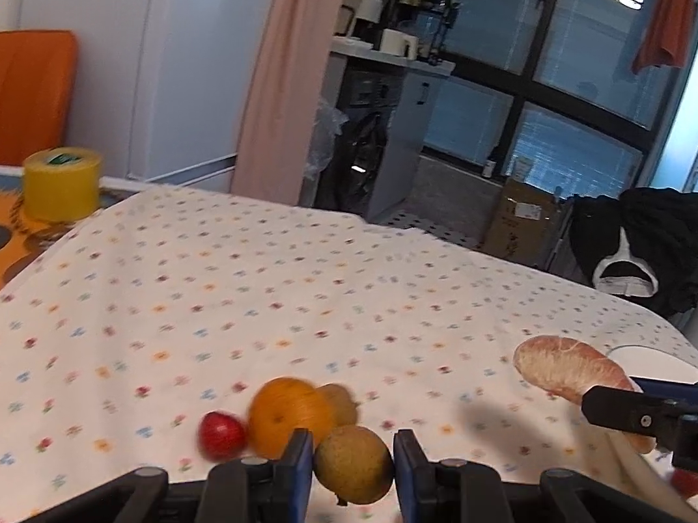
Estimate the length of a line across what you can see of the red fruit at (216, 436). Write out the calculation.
True size ≈ 2.4 cm
Edge pixels: (196, 436), (247, 436)
Size in the image = 247 − 196 = 51 px
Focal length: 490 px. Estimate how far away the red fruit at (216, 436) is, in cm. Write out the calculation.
Distance from the camera = focal length × true size / size in the image = 490 × 2.4 / 51 = 23.1 cm
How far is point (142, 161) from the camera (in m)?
0.84
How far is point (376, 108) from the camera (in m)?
1.76
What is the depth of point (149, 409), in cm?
23.4
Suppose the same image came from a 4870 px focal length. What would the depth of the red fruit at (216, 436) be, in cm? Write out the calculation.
Distance from the camera = focal length × true size / size in the image = 4870 × 2.4 / 51 = 229.2 cm
